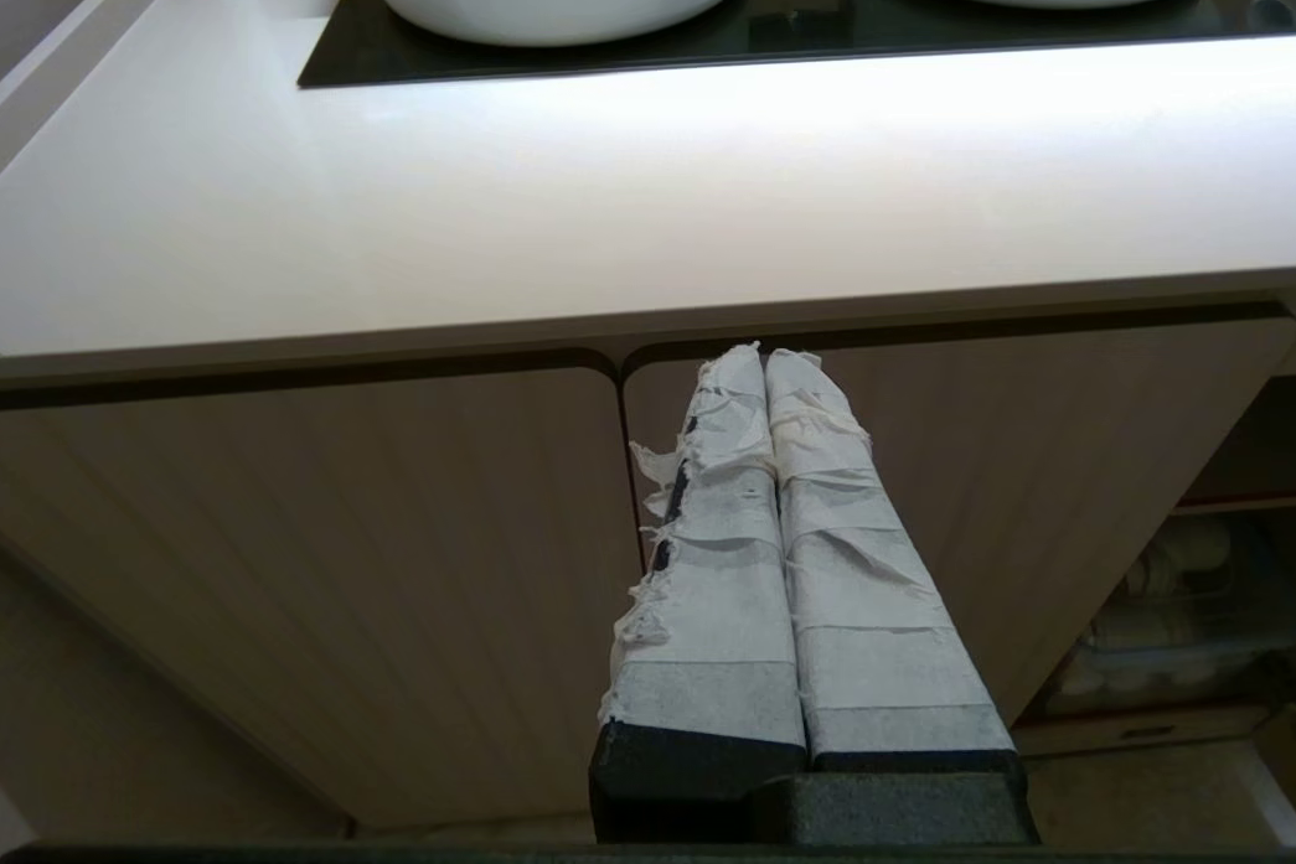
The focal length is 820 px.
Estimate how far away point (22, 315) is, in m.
0.456
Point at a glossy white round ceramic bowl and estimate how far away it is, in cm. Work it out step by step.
Position in the image: (481, 6)
Edges: (393, 9), (707, 9)
Size in pixels = 707 − 393 = 314 px
Physical size ≈ 25.9 cm
Depth = focal length × physical size ÷ size in pixels = 820 × 25.9 ÷ 314 = 67.6 cm
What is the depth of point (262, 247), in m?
0.488
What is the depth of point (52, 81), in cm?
62.1
